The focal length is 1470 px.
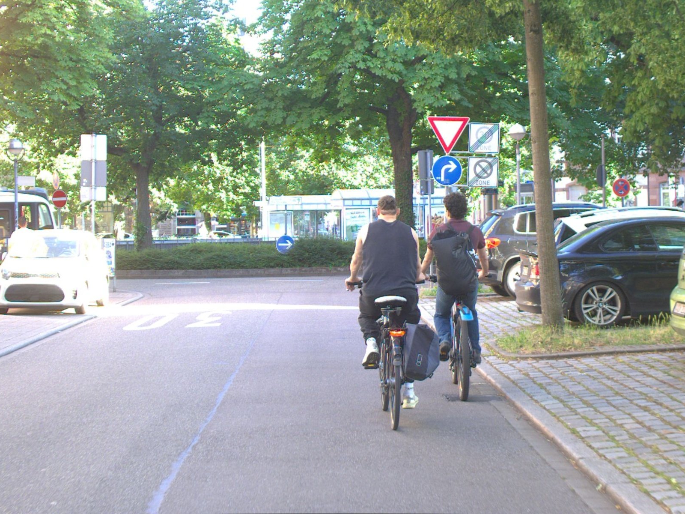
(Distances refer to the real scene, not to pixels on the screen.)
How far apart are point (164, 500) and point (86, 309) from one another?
1947 centimetres

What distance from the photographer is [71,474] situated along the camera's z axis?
9083mm

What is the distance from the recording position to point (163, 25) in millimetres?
45188

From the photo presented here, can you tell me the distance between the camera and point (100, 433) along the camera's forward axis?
10885mm

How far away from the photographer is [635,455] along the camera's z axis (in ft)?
30.9

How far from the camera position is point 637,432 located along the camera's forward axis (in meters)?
10.3

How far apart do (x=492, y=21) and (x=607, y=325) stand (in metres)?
4.27

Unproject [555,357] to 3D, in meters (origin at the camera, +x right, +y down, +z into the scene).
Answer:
(2.21, 1.04, 15.25)

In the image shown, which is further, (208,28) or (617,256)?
(208,28)

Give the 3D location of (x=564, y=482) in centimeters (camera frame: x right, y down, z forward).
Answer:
(133, 134, 879)

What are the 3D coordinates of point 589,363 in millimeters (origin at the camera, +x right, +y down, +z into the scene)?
(2497, 1068, 14868)

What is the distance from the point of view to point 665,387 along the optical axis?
12.5 m

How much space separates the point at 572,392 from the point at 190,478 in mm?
4938

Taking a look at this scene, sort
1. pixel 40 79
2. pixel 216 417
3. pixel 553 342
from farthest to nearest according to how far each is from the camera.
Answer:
pixel 40 79
pixel 553 342
pixel 216 417

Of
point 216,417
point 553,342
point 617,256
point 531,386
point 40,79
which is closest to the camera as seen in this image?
point 216,417

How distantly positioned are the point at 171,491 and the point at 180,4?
126 ft

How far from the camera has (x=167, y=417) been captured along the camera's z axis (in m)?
11.7

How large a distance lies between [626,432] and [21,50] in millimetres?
31769

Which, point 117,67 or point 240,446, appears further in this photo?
point 117,67

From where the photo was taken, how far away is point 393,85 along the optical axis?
1783 inches

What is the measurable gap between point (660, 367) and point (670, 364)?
294 mm

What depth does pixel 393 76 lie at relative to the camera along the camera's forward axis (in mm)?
51102

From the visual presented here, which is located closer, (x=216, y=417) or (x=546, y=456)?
(x=546, y=456)
